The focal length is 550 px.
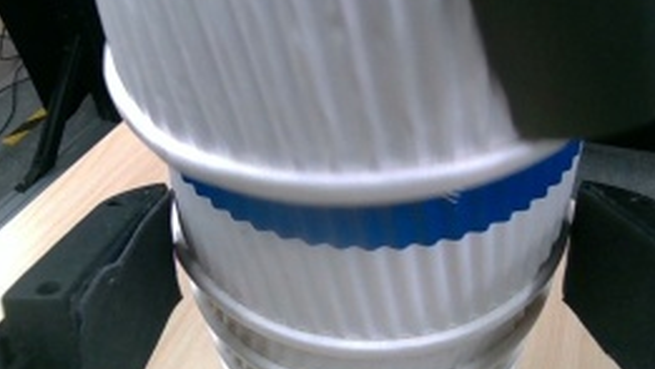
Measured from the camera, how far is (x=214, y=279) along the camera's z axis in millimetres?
85

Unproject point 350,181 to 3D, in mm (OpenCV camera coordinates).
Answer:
(2, 0, 56)

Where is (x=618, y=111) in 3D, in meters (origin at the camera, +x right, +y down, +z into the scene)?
(0.028, -0.007, 0.053)

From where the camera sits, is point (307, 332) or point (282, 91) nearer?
point (282, 91)

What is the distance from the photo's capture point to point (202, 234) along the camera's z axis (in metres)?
0.08

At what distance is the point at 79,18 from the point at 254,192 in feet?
4.96

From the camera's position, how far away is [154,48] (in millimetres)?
53

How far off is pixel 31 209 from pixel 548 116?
1.699ft

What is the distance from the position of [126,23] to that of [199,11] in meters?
0.01

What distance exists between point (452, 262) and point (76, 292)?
48 mm

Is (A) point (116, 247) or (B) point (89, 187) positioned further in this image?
(B) point (89, 187)

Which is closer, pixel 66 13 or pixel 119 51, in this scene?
pixel 119 51

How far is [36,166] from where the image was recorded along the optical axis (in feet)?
4.70

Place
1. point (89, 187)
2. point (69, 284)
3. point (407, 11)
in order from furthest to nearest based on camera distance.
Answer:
1. point (89, 187)
2. point (69, 284)
3. point (407, 11)

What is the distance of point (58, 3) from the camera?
4.445ft

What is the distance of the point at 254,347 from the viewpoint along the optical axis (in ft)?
0.29

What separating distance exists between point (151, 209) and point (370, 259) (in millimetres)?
41

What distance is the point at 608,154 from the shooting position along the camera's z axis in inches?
58.42

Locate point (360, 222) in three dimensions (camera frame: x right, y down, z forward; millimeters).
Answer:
(4, 4, 63)

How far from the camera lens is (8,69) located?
6.181 ft

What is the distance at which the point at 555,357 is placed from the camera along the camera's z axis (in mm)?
372

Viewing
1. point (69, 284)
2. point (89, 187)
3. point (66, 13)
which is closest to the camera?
point (69, 284)
